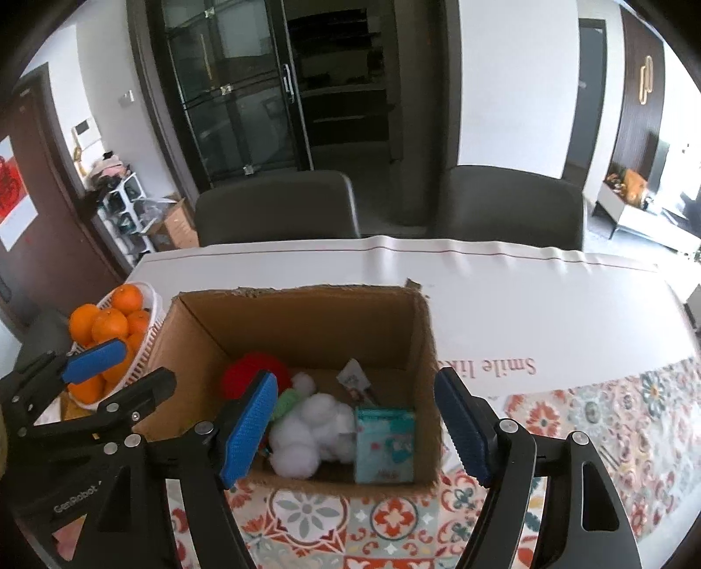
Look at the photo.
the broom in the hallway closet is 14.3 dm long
Question: Which has the larger distance to the camera, the spot at (335, 412) or the table at (503, 306)?
Answer: the table at (503, 306)

Question: Camera distance of the patterned cloth at (394, 521)?
Answer: about 8.2 in

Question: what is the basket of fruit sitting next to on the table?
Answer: it's next to the open cardboard box.

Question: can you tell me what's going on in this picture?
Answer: a robot gripper with two black arms is held over a dining table that has an open cardboard box with a few items in it and a white basket of oranges beside it.

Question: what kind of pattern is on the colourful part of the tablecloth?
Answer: floral tile-like pattern

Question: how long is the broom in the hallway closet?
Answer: 14.3 dm

Question: The teal packet at (384, 444) vs the point at (352, 374), which is nearer the lens?
Answer: the teal packet

Question: Roughly how far is the teal packet at (384, 444) from the point at (352, 374) in the actual scene?
Answer: about 3.8 in

